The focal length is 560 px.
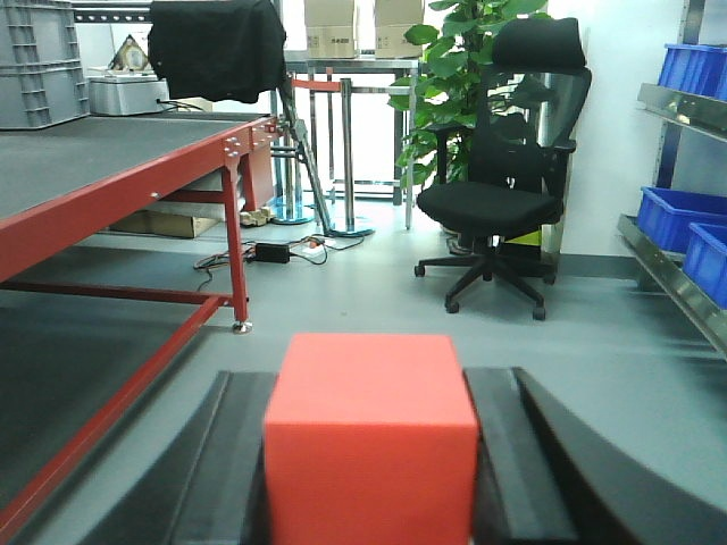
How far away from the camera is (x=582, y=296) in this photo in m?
2.52

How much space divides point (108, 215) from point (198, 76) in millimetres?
1369

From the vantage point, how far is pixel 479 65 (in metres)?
2.37

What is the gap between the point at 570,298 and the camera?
2514 mm

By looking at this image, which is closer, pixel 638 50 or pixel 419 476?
pixel 419 476

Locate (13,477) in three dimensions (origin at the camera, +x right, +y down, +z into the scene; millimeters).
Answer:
(-884, 566, 1424)

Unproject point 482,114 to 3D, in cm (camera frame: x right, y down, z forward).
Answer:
(53.3, -63.1, 255.6)

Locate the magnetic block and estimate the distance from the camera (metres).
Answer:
(370, 437), 0.084 metres

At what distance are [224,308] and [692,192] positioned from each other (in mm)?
1958

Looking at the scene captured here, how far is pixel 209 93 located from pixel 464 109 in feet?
3.97

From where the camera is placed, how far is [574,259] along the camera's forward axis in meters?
2.77

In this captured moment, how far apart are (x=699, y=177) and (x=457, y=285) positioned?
3.744 ft

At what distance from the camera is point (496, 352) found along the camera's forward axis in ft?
6.84

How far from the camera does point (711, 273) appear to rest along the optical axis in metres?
1.74

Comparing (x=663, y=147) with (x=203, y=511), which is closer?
(x=203, y=511)

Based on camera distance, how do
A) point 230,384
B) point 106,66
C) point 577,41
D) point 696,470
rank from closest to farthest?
1. point 230,384
2. point 696,470
3. point 577,41
4. point 106,66

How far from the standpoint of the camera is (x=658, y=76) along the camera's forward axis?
7.977 ft

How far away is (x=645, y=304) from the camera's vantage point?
2442mm
